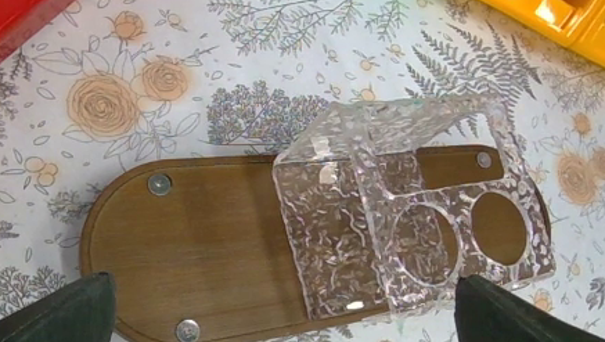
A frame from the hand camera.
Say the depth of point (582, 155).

49.3 centimetres.

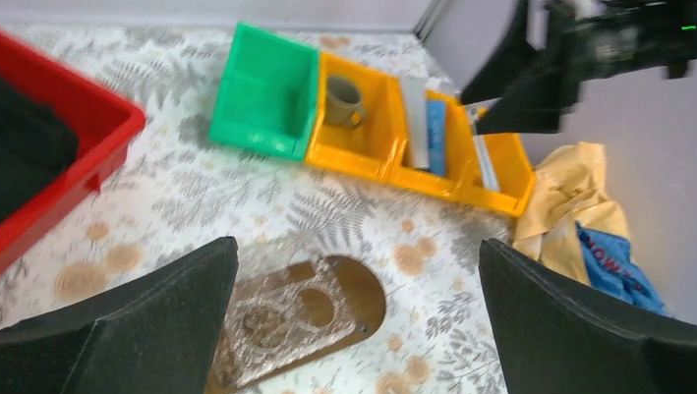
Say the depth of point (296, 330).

33.7 centimetres.

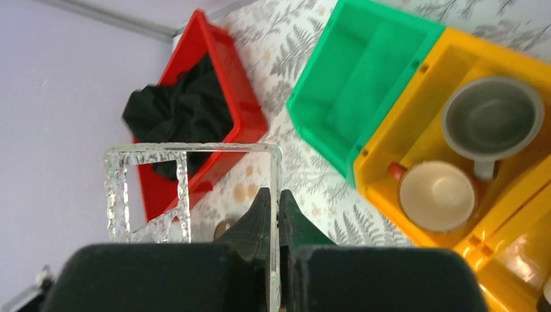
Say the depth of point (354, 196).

36.6 centimetres.

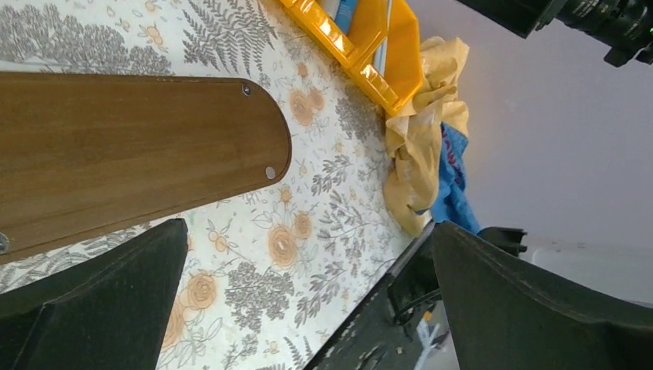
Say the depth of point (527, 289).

8.7 centimetres.

